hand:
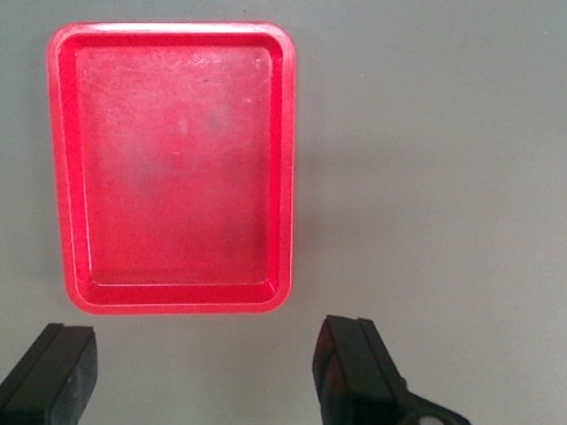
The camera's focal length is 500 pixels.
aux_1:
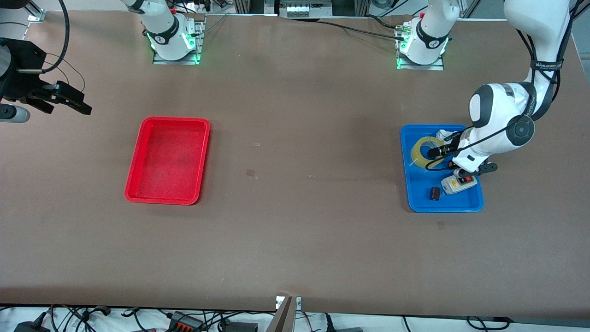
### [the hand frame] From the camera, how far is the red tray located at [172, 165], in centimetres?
About 58.0 cm

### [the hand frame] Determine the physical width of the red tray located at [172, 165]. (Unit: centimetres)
About 26.6 cm

